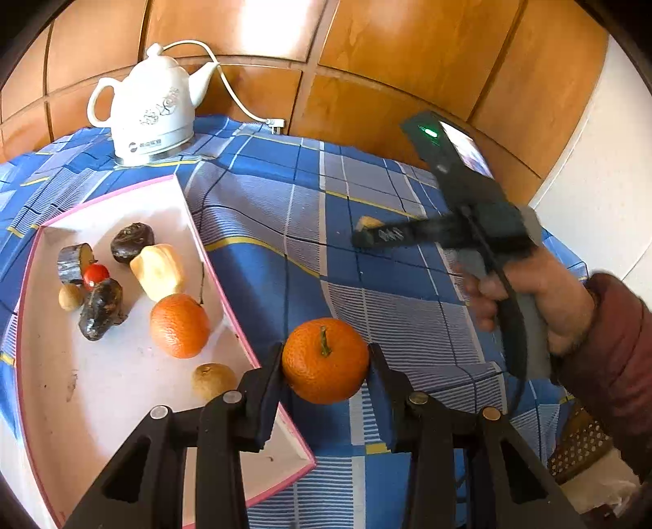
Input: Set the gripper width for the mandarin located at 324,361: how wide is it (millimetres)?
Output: For the mandarin located at 324,361, the width is 37 millimetres.
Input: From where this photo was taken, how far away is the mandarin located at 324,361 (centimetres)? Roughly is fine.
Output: Relative to the camera, the mandarin located at 324,361 sits at a depth of 10 centimetres.
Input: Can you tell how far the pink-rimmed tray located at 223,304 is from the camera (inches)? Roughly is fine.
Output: The pink-rimmed tray located at 223,304 appears at a camera distance of 6 inches.
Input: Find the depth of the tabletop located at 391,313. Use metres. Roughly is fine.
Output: The tabletop located at 391,313 is at a depth of 0.23 metres.
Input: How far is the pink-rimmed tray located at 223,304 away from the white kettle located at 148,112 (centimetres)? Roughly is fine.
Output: Measured point to point, the pink-rimmed tray located at 223,304 and the white kettle located at 148,112 are 32 centimetres apart.
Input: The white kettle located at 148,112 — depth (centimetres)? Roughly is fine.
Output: The white kettle located at 148,112 has a depth from the camera of 22 centimetres.
